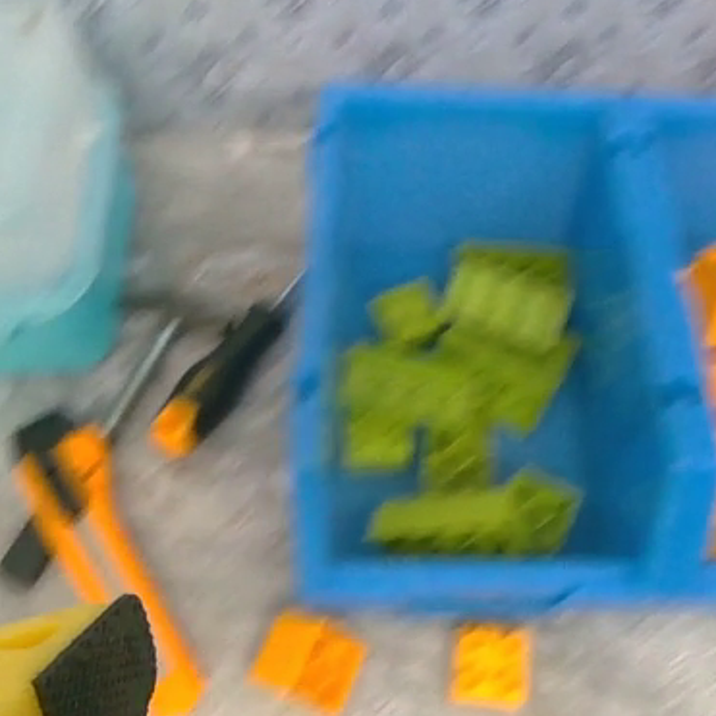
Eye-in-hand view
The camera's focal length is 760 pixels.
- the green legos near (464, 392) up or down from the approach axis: down
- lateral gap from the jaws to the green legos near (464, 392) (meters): right by 0.016
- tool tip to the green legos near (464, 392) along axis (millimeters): 262
